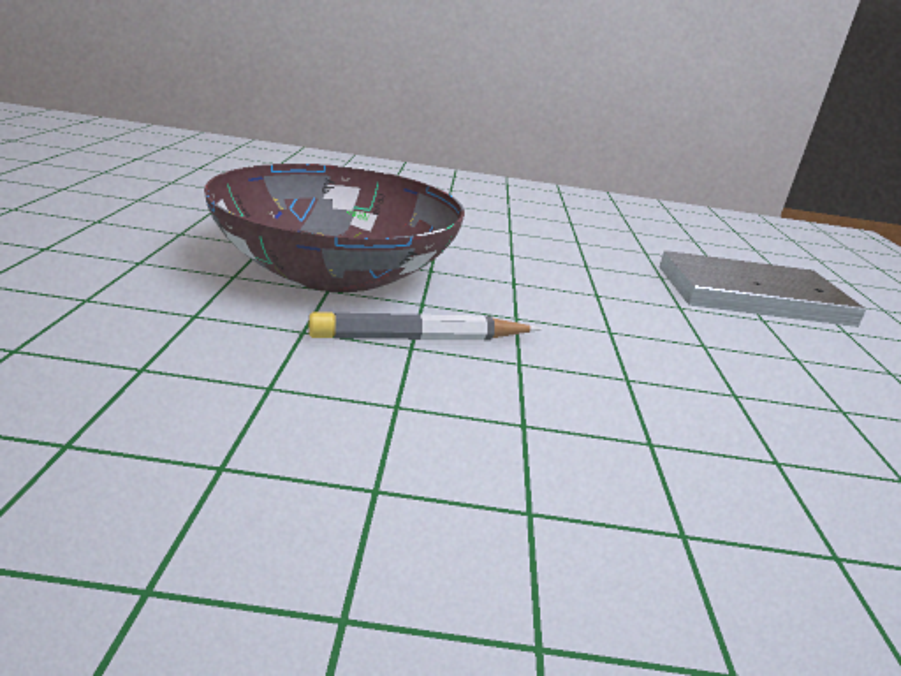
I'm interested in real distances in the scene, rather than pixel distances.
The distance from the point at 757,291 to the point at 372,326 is 21 centimetres.
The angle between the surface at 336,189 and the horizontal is 61°.
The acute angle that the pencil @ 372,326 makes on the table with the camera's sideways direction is 13°.
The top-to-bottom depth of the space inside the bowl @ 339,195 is 3 centimetres.
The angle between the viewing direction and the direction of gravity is 63°.
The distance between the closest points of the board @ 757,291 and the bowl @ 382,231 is 12 centimetres.
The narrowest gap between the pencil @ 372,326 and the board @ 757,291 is 10 centimetres.
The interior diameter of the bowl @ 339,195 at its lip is 11 centimetres.
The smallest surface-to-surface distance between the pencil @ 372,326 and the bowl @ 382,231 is 2 centimetres.
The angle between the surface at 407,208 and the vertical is 34°.
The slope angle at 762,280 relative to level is 0°.
